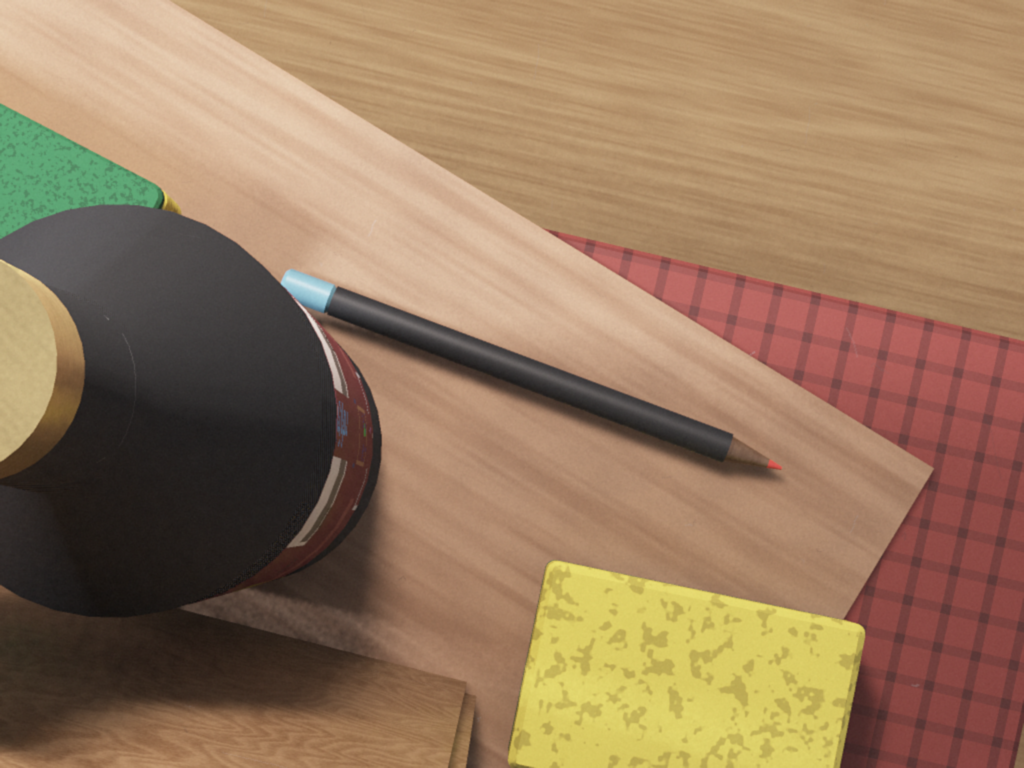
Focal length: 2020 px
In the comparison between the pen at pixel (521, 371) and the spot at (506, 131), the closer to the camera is the pen at pixel (521, 371).
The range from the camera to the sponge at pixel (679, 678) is 52.6 cm.
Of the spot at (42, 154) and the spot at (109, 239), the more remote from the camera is the spot at (42, 154).
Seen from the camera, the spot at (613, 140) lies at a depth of 138.7 cm.
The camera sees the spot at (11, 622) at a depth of 41.8 cm.
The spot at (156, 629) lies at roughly 47.9 cm from the camera.
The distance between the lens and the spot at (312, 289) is 55.0 cm.
